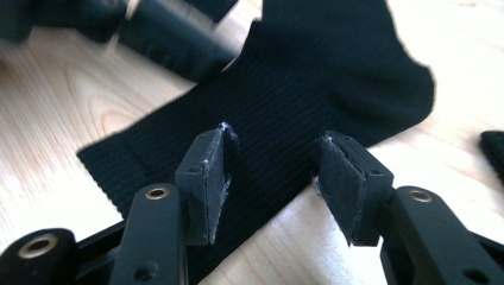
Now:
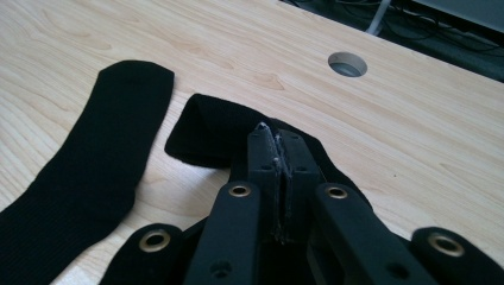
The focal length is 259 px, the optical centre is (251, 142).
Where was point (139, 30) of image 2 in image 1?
out of view
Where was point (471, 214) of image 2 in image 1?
out of view
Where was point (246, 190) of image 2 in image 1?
on the gripper
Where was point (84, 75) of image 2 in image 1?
out of view
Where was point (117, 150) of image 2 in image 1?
[343, 43]
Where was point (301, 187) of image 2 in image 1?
on the gripper
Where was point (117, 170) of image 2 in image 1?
[353, 70]
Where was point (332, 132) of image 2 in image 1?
out of view
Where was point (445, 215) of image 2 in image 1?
out of view
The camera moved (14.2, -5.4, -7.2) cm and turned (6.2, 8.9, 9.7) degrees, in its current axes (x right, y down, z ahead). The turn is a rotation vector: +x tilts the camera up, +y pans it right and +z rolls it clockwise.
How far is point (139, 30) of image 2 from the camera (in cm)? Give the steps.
In image 1: out of view, so can't triangulate
Estimated depth ≈ 34.4 cm
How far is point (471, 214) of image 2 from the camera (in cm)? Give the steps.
In image 1: out of view, so can't triangulate
Estimated depth ≈ 21.8 cm
